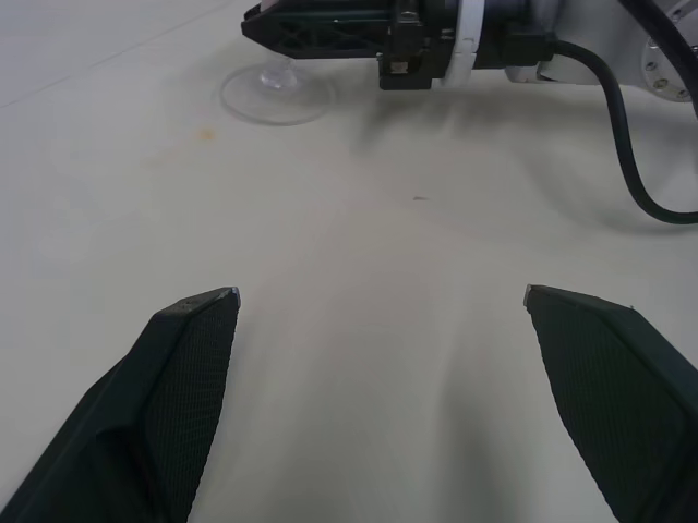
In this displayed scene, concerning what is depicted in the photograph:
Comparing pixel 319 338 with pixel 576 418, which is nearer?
pixel 576 418

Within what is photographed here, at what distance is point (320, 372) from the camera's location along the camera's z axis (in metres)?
0.144

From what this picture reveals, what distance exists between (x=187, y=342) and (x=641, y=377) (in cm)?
7.3

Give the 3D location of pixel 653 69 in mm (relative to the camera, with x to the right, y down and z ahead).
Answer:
(140, -90, 200)

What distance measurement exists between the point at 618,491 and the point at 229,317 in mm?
80

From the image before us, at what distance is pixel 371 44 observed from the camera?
0.670 feet

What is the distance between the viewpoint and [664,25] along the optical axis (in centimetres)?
17.7

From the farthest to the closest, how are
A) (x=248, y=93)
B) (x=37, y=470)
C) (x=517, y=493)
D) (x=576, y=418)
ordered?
(x=248, y=93), (x=517, y=493), (x=576, y=418), (x=37, y=470)

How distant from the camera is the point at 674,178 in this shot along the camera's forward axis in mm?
222

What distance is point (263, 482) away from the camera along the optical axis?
0.116 m

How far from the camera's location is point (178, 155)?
217 millimetres

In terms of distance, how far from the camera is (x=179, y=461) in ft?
0.222

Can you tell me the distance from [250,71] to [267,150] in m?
0.093

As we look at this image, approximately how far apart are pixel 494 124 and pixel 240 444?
21.7 cm

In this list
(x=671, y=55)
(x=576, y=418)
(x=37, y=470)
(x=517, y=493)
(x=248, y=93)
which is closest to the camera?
(x=37, y=470)

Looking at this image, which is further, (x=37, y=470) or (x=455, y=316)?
(x=455, y=316)

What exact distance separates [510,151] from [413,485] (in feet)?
0.590

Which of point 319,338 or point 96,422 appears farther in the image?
point 319,338

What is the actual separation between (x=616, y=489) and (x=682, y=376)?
0.073ft

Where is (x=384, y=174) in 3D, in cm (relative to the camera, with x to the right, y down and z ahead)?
(1.6, -4.3, 21.5)

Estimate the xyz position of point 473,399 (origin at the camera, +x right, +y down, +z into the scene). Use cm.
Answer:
(4.0, 4.5, 14.1)

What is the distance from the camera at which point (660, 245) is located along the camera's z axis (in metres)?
0.193

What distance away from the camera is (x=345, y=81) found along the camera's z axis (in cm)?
27.8
